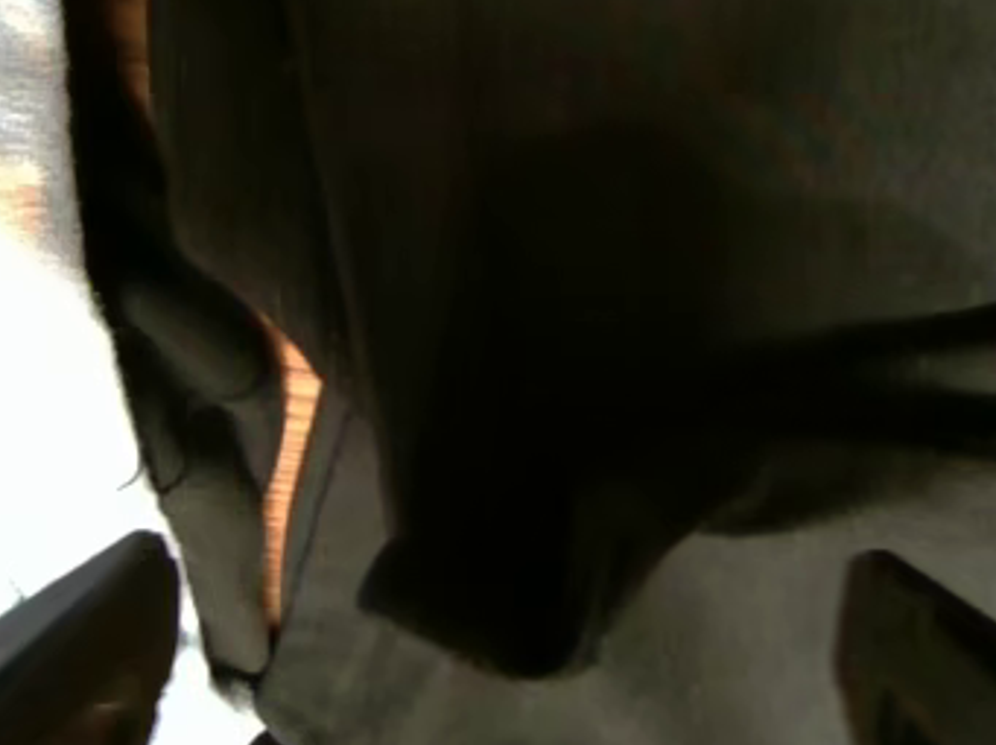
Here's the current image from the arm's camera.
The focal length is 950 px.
**Can you confirm the black garment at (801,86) lies to the right of the end effector?**
yes

**What is the depth gap between the gripper fingertips and the black garment, along the approach direction only?**
approximately 3.8 centimetres

**Up or down in my own frame, to aim at the black garment?**
up

